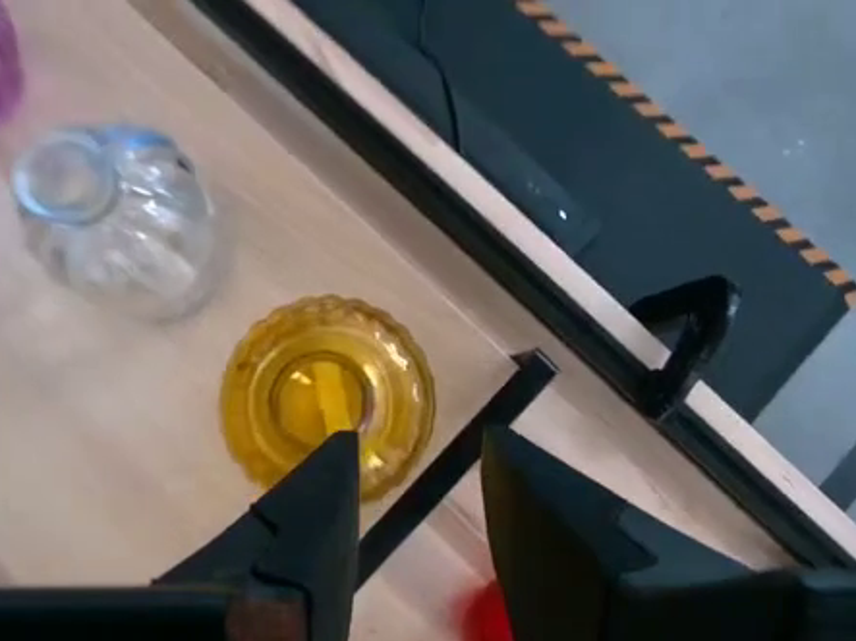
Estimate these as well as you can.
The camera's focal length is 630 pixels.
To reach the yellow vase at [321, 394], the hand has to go left.
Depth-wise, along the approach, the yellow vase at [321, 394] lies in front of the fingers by 2 inches.
